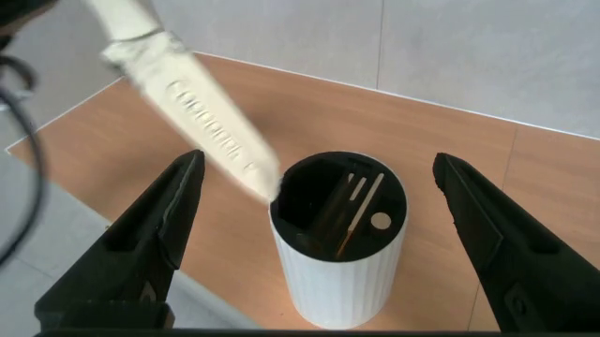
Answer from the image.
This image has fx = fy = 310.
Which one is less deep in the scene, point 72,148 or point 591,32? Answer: Weighing point 72,148 against point 591,32 for camera distance, the nearer is point 591,32.
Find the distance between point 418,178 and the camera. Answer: Seen from the camera, point 418,178 lies at a depth of 591 millimetres.
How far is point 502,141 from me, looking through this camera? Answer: The camera sees point 502,141 at a depth of 610 millimetres.
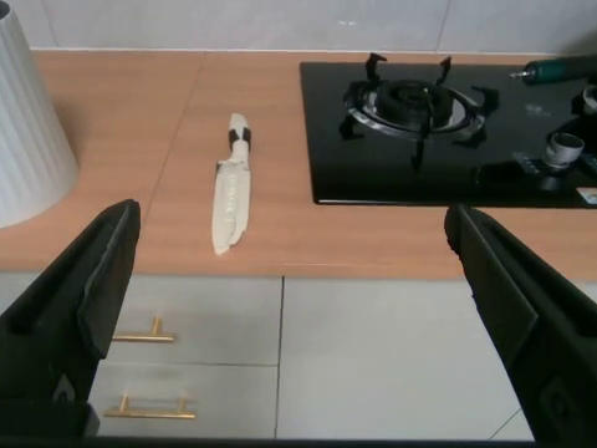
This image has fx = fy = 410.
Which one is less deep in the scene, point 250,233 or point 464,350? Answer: Weighing point 250,233 against point 464,350 for camera distance, the nearer is point 250,233.
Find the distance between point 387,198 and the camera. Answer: Seen from the camera, point 387,198 lies at a depth of 494 millimetres.
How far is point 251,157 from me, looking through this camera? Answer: The camera sees point 251,157 at a depth of 538 millimetres.
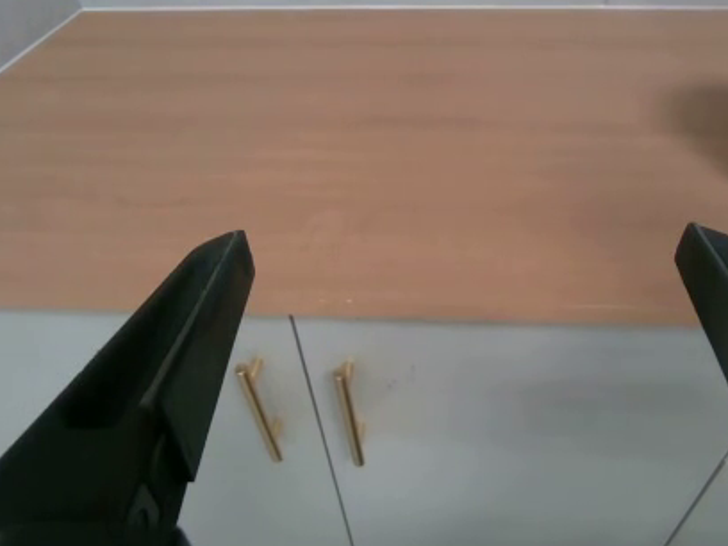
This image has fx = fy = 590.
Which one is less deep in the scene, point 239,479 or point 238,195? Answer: Weighing point 239,479 against point 238,195 for camera distance, the nearer is point 238,195.
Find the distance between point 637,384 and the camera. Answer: Seen from the camera, point 637,384 lies at a depth of 457 millimetres.
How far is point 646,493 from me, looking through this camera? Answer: The camera sees point 646,493 at a depth of 617 millimetres.
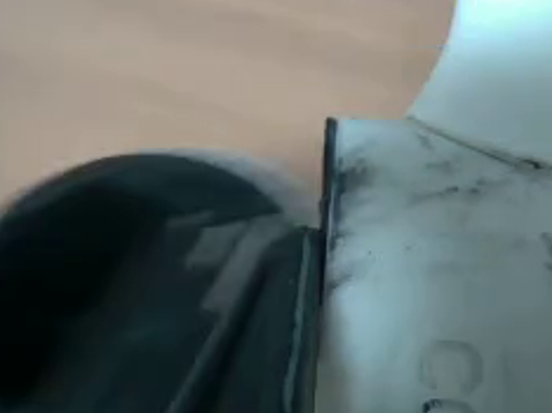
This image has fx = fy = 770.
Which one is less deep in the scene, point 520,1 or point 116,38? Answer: Weighing point 520,1 against point 116,38 for camera distance, the nearer is point 520,1.
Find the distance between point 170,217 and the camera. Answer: Seen from the camera, point 170,217 lies at a depth of 315 millimetres.
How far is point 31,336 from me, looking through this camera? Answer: The camera sees point 31,336 at a depth of 295 millimetres.
